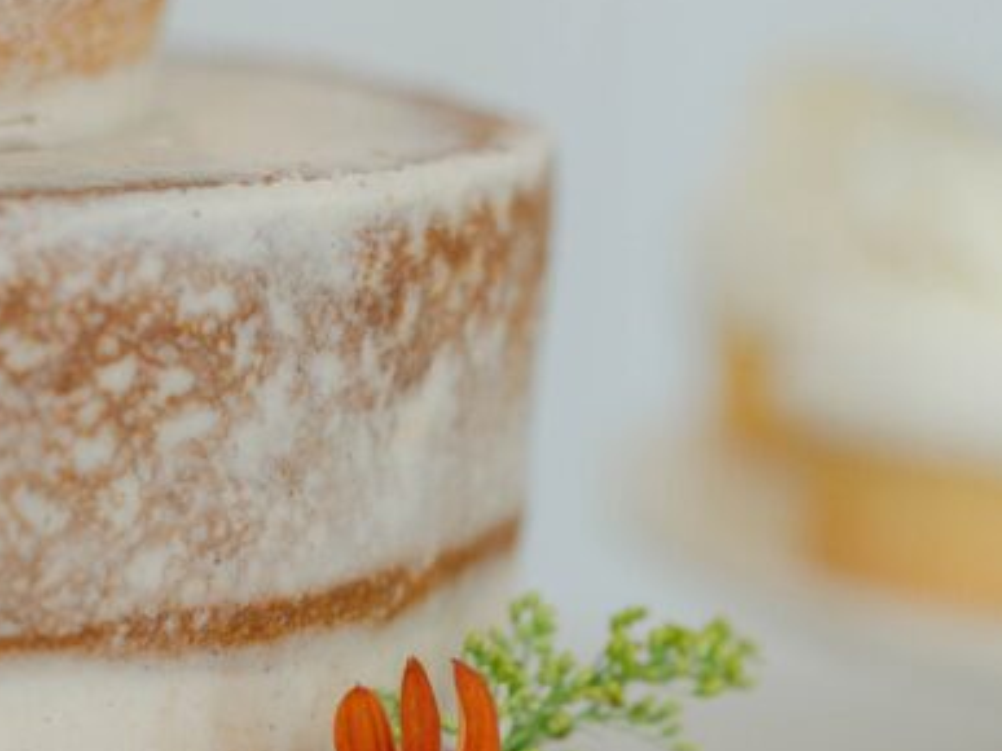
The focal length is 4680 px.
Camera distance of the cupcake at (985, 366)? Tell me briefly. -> The range from the camera to the cupcake at (985, 366) is 34.9 in.
